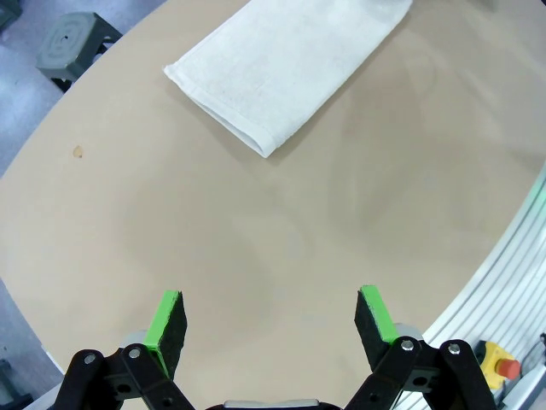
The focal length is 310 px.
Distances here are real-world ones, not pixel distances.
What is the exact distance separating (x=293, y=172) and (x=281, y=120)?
66 mm

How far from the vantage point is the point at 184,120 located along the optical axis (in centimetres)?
36.6

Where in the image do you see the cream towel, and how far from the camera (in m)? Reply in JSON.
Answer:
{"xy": [287, 64], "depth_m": 0.371}

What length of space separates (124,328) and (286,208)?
0.850ft

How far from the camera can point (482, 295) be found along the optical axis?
48.3 cm

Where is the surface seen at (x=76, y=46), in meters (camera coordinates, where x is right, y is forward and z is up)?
(-0.715, 0.858, 0.596)

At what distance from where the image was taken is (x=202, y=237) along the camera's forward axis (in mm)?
357

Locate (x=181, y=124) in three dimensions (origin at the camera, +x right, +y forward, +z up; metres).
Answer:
(-0.113, 0.366, 0.107)

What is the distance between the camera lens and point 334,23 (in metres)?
0.38

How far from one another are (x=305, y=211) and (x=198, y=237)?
0.13m

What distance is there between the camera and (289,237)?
1.173 feet

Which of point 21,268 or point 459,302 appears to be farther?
point 459,302

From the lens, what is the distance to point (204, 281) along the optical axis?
35.4 centimetres

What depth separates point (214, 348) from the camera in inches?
13.73

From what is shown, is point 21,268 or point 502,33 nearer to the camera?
point 21,268

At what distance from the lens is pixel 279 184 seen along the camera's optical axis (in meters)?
0.36

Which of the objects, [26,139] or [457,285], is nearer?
[457,285]

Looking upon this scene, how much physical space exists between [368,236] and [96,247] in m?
0.34
